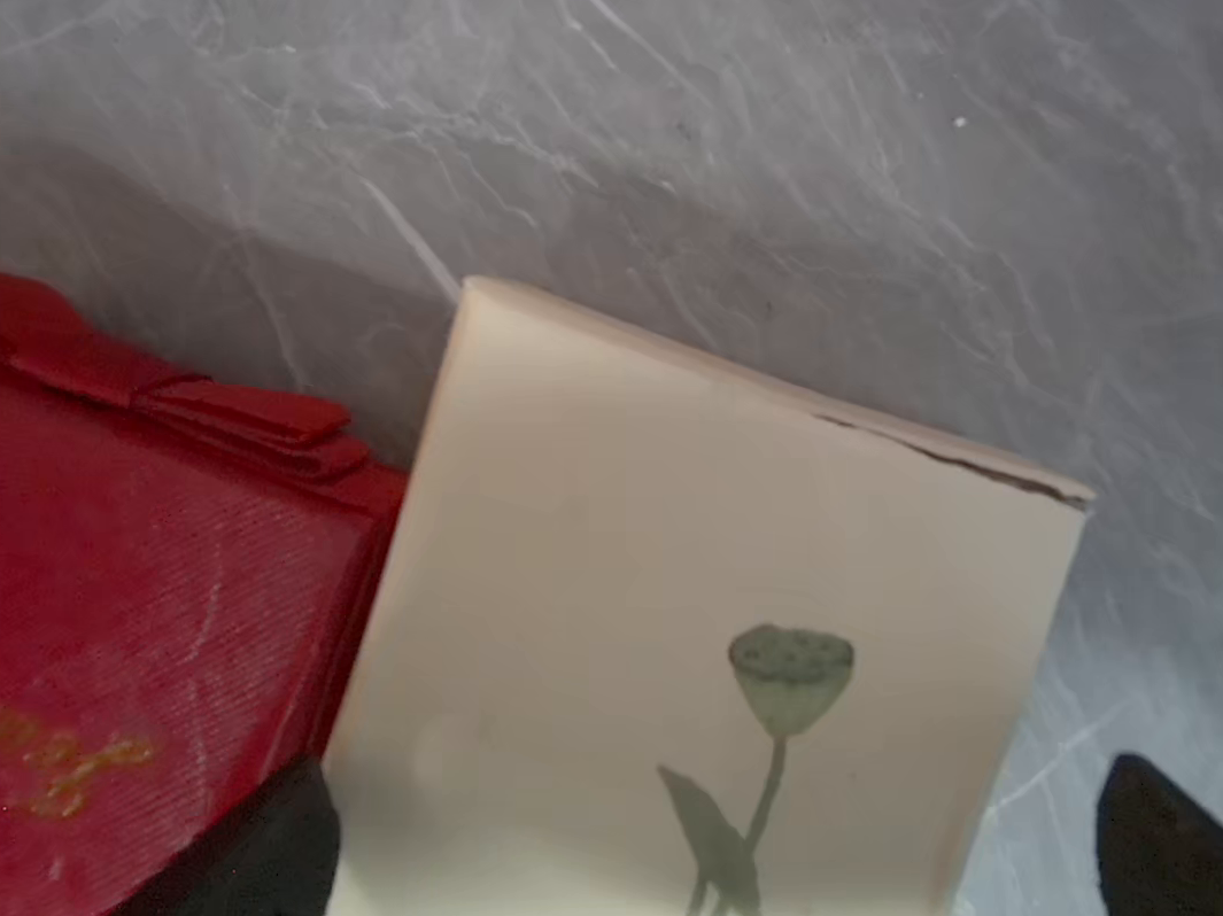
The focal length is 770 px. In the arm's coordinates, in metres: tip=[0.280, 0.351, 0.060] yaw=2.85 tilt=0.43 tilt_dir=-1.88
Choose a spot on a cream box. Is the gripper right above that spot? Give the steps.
Cream box: pixel (647, 544)
Spot straight below the gripper: (717, 767)
Error right in the image ≈ -0.009 m
Error up in the image ≈ 0.027 m
Image right, in the arm's axes = (cos(yaw), sin(yaw)) = (cos(2.85), sin(2.85)) = (-0.958, 0.287)
Image up, in the arm's axes = (-sin(yaw), cos(yaw)) = (-0.287, -0.958)
Move = error right × image right + error up × image up = -0.009 × (-0.958, 0.287) + 0.027 × (-0.287, -0.958) = (0.001, -0.028) m
Goal = tip + move = (0.280, 0.351) + (0.001, -0.028) = (0.281, 0.323) m
Distance to move = √(0.001² + (-0.028)²) = 0.028 m
Lined up (within 0.02 m)? 0.028 ≥ 0.02, so no
